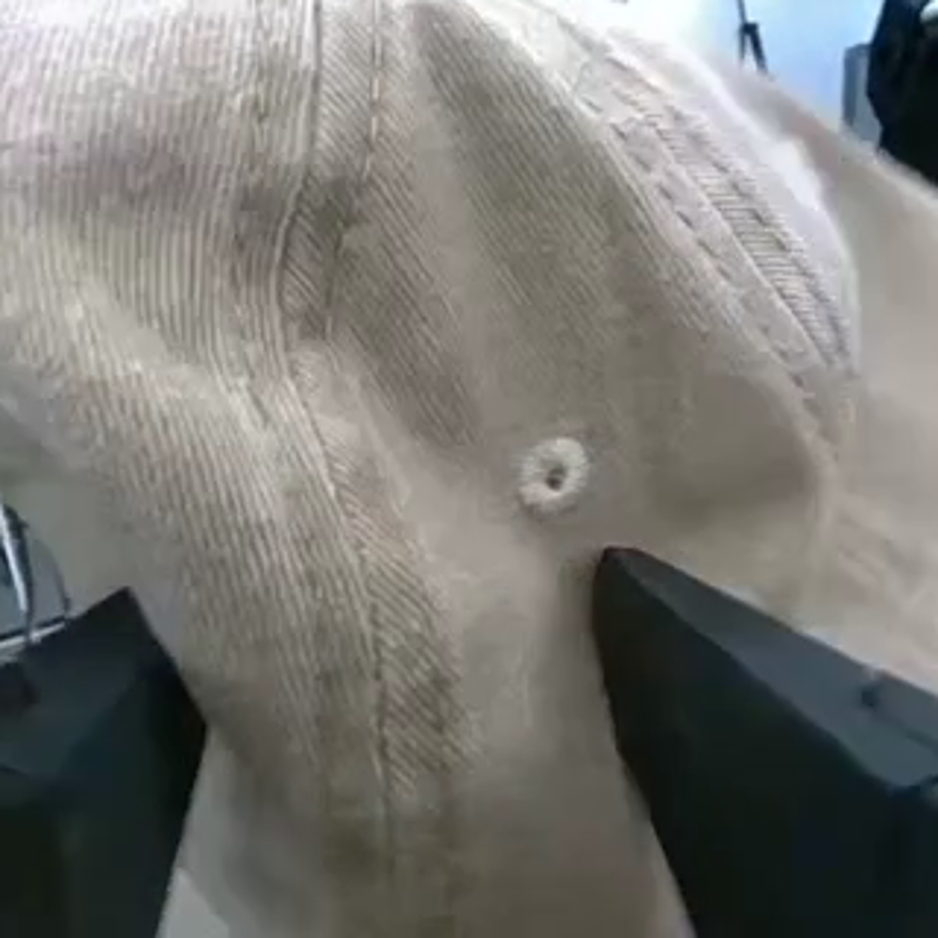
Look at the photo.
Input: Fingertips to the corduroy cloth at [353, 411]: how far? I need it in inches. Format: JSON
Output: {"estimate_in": 1.1}
